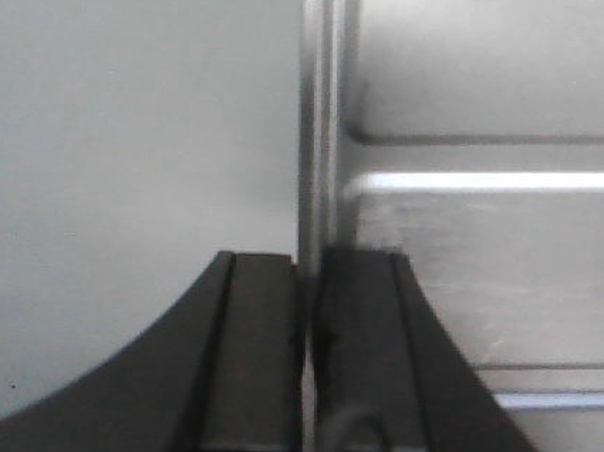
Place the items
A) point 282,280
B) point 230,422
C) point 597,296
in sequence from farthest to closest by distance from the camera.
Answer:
point 597,296 > point 282,280 > point 230,422

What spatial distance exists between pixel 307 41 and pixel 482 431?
2.36 inches

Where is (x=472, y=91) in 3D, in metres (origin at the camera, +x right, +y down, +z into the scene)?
(0.028, -0.022, 0.115)

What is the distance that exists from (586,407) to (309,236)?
0.239 feet

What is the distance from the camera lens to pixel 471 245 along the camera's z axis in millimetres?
135

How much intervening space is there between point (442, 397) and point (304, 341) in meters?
0.029

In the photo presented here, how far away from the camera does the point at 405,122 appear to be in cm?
11.6

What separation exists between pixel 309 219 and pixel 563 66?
0.160ft

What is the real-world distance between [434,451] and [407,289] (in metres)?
0.035

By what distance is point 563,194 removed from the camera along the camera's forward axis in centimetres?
13.3

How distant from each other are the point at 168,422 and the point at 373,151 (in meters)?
0.061

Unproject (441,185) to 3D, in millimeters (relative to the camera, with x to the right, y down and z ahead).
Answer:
(26, -7, 130)

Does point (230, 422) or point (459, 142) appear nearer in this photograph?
point (230, 422)

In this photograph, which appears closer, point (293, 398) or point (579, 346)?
point (293, 398)

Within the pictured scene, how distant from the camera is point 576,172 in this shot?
5.21 inches

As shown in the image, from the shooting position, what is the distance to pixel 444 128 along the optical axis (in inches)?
4.62

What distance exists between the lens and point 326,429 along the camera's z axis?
0.075 meters

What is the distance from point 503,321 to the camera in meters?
0.141

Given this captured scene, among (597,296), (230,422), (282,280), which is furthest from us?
(597,296)

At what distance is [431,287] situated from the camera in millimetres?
132

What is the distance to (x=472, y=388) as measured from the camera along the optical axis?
0.084 metres

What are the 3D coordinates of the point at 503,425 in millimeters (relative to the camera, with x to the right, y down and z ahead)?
(21, 21, 77)
